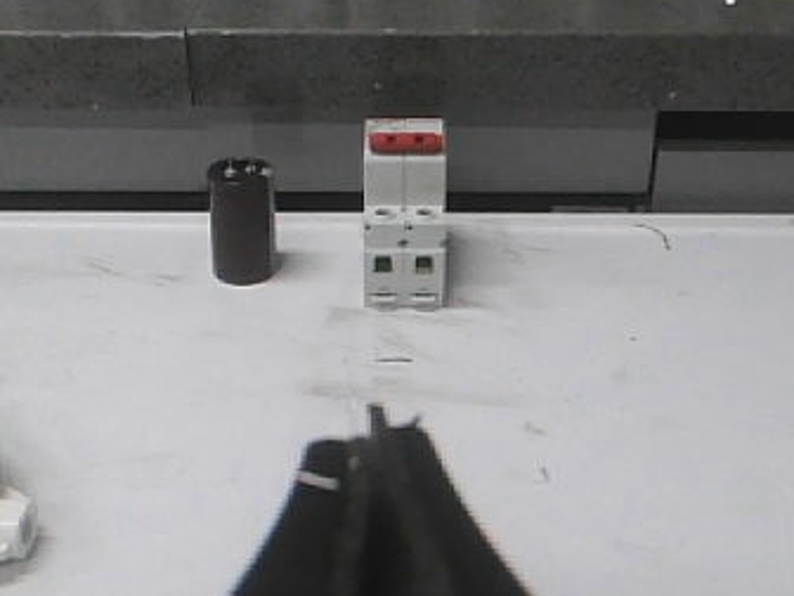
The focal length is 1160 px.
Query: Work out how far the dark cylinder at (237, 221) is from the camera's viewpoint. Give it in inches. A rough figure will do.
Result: 20
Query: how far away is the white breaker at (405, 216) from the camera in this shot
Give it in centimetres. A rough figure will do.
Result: 49
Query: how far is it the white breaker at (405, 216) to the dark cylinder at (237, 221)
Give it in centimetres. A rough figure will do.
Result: 8
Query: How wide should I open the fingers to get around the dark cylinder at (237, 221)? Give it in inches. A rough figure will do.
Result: 1
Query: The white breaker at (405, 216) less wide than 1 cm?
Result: Nope.
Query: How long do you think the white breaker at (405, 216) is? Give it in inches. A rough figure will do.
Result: 3
